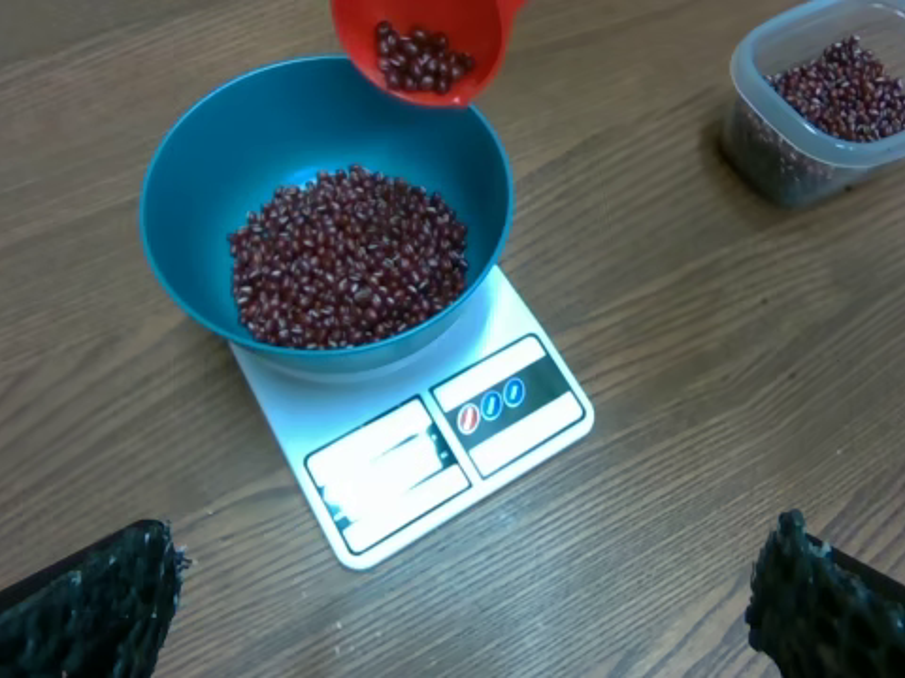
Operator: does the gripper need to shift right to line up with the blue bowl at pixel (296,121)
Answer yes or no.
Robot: no
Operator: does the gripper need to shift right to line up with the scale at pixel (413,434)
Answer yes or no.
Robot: no
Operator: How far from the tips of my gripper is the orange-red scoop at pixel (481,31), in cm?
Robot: 18.8 centimetres
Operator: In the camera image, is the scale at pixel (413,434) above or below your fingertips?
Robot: above
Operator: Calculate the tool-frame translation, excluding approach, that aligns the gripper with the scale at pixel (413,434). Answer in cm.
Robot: left by 3.2 centimetres / down by 11.0 centimetres
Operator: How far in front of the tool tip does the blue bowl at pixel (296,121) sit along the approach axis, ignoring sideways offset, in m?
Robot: 0.279 metres
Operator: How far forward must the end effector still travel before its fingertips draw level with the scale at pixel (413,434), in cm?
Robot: 19.1 centimetres
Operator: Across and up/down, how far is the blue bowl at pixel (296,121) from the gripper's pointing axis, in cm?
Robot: left by 9.8 centimetres / up by 3.3 centimetres
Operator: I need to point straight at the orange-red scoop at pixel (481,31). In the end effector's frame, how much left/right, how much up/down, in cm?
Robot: right by 0.2 centimetres / up by 7.5 centimetres
